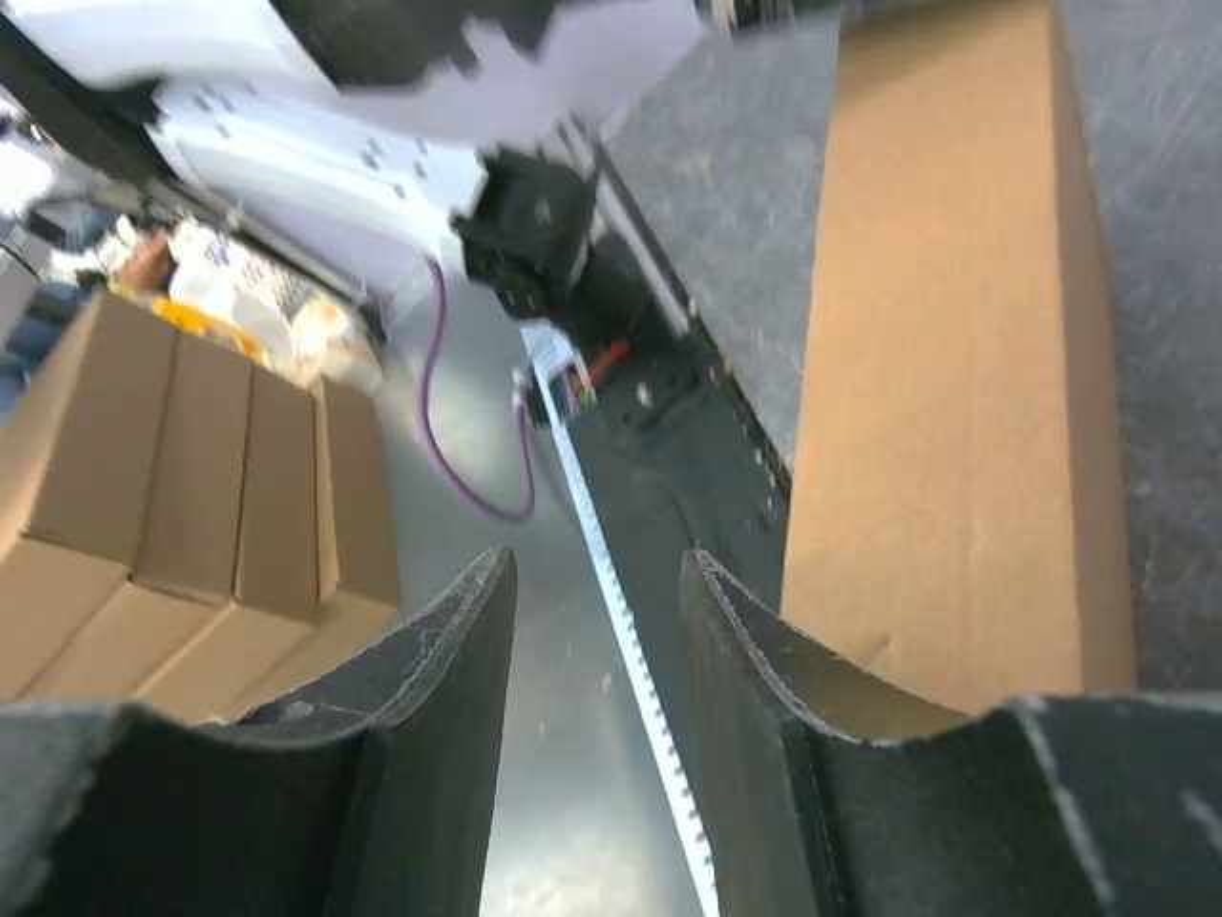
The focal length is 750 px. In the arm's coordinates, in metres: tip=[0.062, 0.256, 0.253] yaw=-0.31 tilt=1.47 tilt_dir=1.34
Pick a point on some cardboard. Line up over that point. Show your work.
Cardboard: pixel (957, 562)
Going straight down, the gripper lands at: (956, 753)
Error right in the image ≈ 0.054 m
Error up in the image ≈ 0.004 m
Image right, in the arm's axes = (cos(yaw), sin(yaw)) = (cos(-0.31), sin(-0.31)) = (0.952, -0.305)
Image up, in the arm's axes = (-sin(yaw), cos(yaw)) = (0.305, 0.952)
Move = error right × image right + error up × image up = 0.054 × (0.952, -0.305) + 0.004 × (0.305, 0.952) = (0.053, -0.013) m
Target = tip + move = (0.062, 0.256) + (0.053, -0.013) = (0.115, 0.243) m
Distance to move = √(0.053² + (-0.013)²) = 0.055 m
Lined up before moving (within 0.02 m)? 0.055 ≥ 0.02, so no
